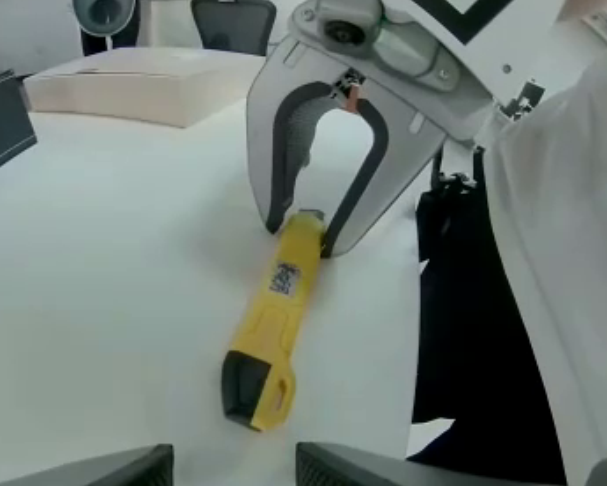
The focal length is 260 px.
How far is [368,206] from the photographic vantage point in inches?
6.27

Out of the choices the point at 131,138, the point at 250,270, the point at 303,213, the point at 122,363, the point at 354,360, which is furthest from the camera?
the point at 131,138

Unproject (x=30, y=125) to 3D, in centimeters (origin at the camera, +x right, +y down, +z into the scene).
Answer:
(-29.2, -16.3, 20.6)

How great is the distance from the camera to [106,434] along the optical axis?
0.072 meters

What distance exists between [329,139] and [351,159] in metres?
0.050

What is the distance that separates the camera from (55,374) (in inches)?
3.16

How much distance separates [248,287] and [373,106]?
120 mm

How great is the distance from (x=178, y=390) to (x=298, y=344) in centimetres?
6.7

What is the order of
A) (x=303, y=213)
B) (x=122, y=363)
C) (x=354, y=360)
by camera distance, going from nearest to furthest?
(x=122, y=363) → (x=354, y=360) → (x=303, y=213)

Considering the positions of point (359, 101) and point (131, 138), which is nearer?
point (359, 101)

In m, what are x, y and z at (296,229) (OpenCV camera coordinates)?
(-0.004, -0.009, 0.175)

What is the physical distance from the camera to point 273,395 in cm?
9.7

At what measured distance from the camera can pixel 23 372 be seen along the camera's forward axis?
7.3cm

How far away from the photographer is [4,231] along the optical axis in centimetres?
12.7

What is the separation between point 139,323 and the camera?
116mm

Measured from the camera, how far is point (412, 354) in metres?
0.150

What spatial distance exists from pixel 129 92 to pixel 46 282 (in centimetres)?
26.1

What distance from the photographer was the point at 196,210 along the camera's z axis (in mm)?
190

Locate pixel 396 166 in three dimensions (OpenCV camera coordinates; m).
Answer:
(0.050, -0.041, 0.148)

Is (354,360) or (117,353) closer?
(117,353)

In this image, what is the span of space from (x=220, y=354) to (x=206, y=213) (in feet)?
0.364

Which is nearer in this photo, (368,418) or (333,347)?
(368,418)

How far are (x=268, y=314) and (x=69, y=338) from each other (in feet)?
0.354
